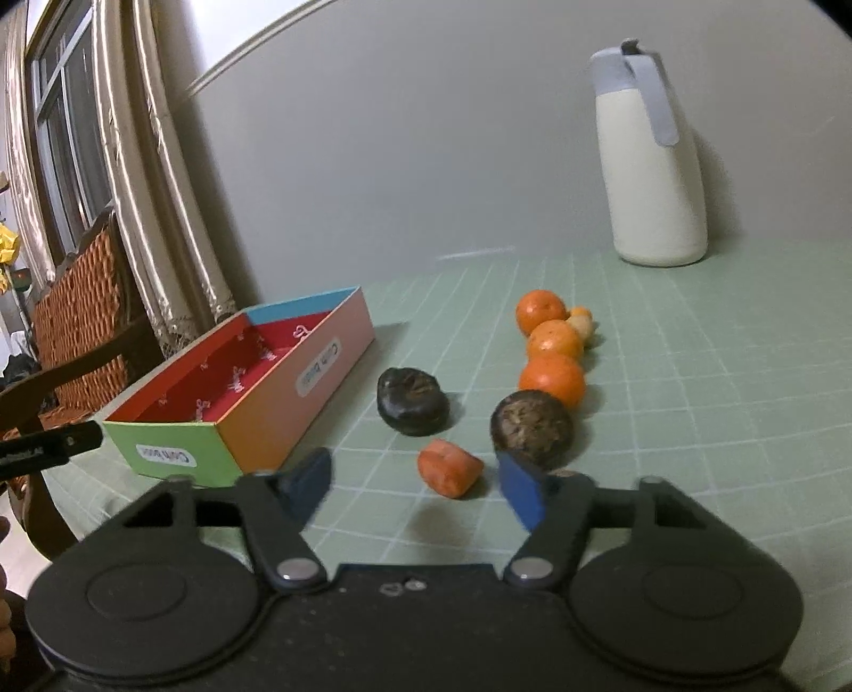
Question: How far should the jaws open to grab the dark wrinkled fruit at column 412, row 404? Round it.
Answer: 0.05 m

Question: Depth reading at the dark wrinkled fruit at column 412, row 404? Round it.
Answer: 0.25 m

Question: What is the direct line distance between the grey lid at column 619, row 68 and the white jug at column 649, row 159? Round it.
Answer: 0.12 m

